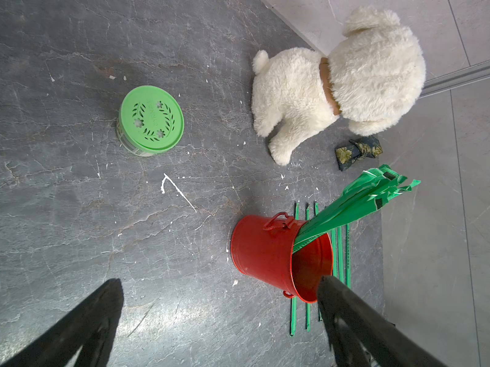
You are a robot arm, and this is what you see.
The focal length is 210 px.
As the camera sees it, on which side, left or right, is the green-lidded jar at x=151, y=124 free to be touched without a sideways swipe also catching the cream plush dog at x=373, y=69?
Left.

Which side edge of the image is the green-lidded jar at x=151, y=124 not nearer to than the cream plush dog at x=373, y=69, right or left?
Right.

